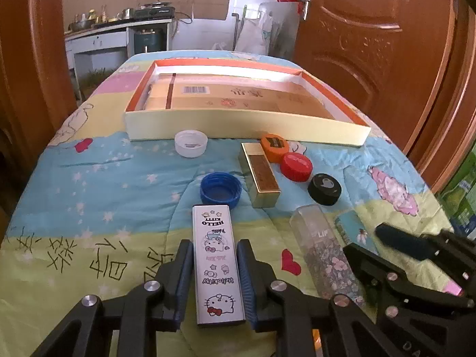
The white Hello Kitty box located at column 214, row 226 stays put; to reach it, must the white cap located at column 191, row 144 move farther from the camera or closer to it?
[A] farther [B] closer
-> B
Would you say the white cap located at column 191, row 144 is wider than 0.06m?
[A] Yes [B] No
-> B
In the photo, compared with the white cap located at column 191, row 144, is the white Hello Kitty box located at column 214, row 226 down or up?
[A] up [B] down
-> B
